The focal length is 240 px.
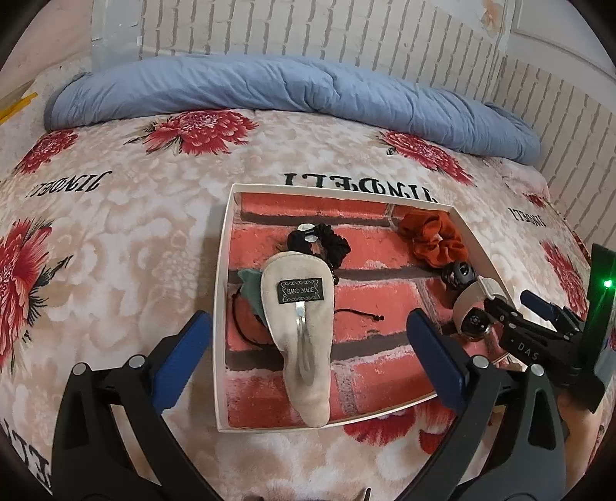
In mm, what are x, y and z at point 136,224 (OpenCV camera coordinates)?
(-202, -25, 228)

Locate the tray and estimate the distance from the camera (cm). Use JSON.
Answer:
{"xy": [222, 308], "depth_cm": 17.1}

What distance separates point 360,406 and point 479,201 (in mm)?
499

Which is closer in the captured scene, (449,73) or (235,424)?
(235,424)

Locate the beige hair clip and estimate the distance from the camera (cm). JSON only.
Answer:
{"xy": [300, 332], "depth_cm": 15.5}

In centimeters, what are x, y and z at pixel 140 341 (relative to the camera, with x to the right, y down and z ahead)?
(-13.7, 7.8, 14.8)

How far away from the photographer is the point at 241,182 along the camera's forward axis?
31.5cm

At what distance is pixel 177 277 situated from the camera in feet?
0.634

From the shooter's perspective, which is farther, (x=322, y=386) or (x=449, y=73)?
(x=449, y=73)

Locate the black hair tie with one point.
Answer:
[323,243]

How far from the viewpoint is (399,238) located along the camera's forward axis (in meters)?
0.292

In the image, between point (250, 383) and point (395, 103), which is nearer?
point (250, 383)

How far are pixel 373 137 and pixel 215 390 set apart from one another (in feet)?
2.004

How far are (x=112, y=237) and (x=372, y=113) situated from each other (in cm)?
66.5

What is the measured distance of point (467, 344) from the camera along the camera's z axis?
199mm

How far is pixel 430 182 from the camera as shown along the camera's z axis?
1.403ft

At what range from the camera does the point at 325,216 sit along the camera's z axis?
29.2 cm

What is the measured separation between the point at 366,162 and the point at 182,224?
0.338m

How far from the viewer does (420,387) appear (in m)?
0.164

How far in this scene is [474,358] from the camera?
62 millimetres
